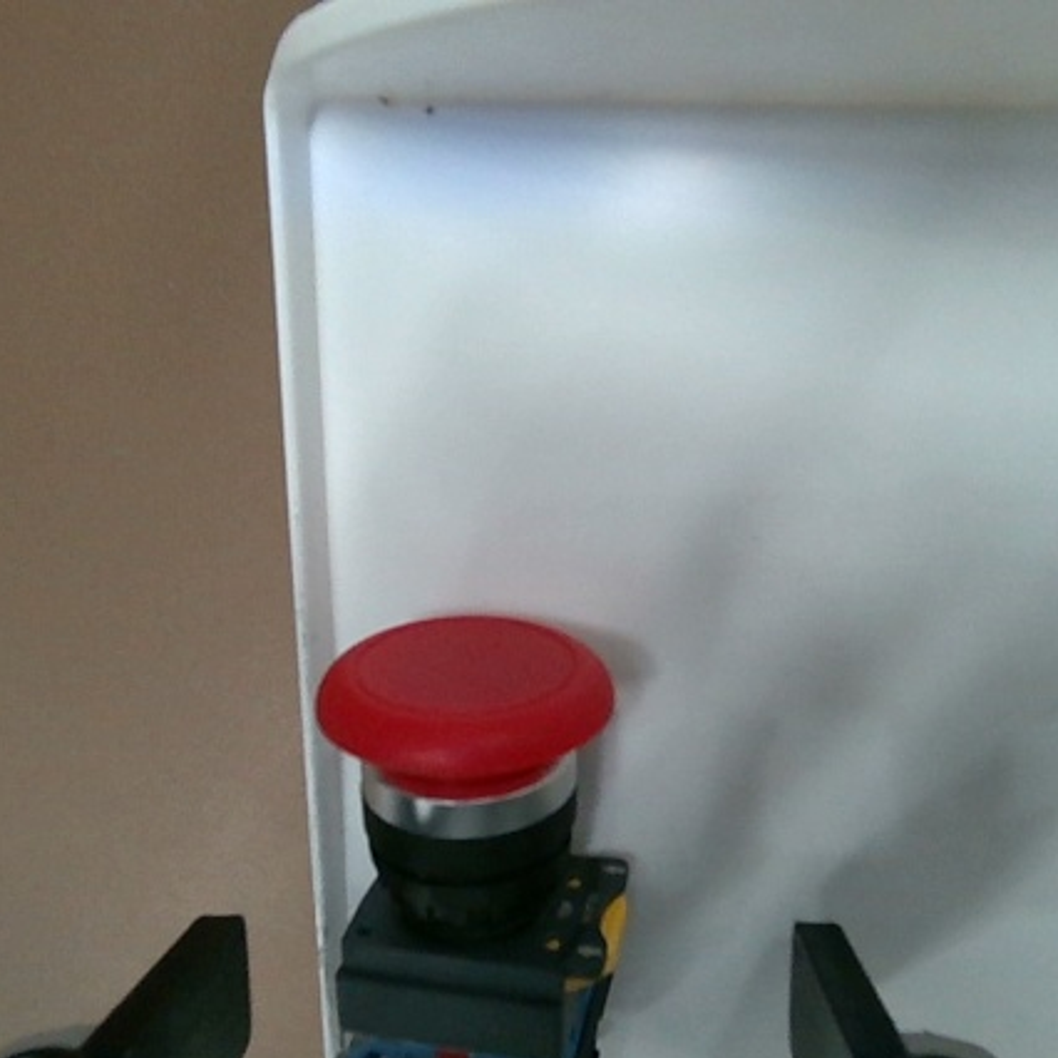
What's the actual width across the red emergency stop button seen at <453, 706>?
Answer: 2.1 inches
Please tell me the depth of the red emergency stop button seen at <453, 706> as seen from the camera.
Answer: 6.5 inches
